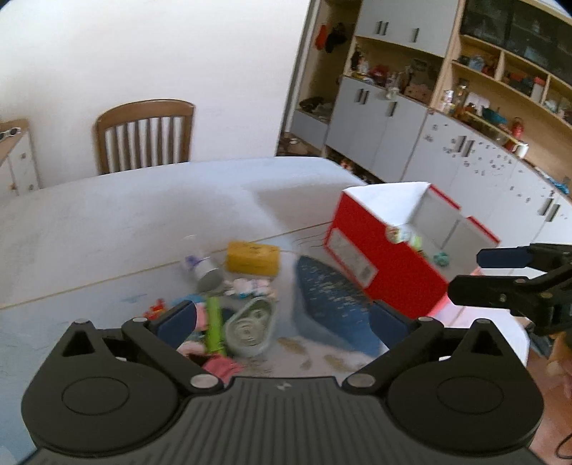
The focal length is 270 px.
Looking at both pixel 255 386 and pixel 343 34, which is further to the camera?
pixel 343 34

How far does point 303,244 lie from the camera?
43.6 centimetres

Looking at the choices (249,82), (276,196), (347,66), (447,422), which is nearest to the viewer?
(447,422)

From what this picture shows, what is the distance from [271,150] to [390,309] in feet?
4.807

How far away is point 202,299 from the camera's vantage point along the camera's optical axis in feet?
0.938

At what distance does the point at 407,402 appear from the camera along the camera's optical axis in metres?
0.047

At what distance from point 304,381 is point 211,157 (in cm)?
135.8

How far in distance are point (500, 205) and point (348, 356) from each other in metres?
1.876

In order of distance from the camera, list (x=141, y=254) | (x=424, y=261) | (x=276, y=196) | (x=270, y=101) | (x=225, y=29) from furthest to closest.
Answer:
(x=270, y=101)
(x=225, y=29)
(x=276, y=196)
(x=141, y=254)
(x=424, y=261)

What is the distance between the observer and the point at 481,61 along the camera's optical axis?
1.274 meters

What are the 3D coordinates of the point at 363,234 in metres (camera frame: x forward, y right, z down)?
(0.360, 0.111, -0.005)

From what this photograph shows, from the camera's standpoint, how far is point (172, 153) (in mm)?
1127

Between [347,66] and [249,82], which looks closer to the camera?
[249,82]

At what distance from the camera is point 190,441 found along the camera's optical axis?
0.038m

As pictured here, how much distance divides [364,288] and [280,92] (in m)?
1.217

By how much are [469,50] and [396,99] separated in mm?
851

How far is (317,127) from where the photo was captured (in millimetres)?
2745

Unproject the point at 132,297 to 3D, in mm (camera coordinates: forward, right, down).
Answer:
(286, -185, 72)

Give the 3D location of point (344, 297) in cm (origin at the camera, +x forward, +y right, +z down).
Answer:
(36.3, 8.6, 8.3)

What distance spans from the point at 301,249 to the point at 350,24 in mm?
3113

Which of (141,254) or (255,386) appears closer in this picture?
(255,386)

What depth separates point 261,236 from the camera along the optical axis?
0.430 m

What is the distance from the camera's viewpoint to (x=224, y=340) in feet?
0.866
